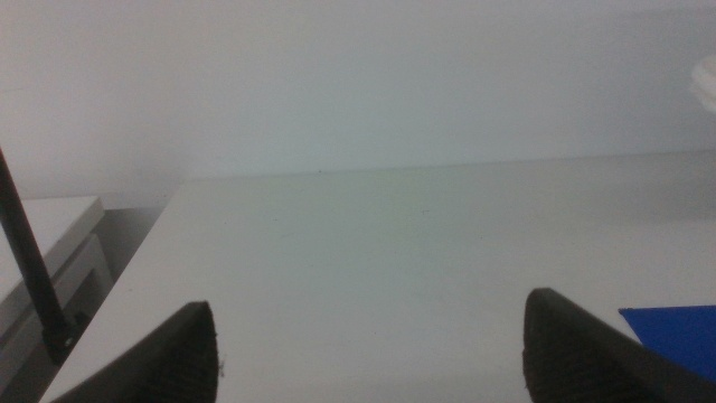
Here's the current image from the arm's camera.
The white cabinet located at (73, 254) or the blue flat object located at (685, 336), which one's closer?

blue flat object

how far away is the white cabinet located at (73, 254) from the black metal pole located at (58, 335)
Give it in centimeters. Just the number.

14.0

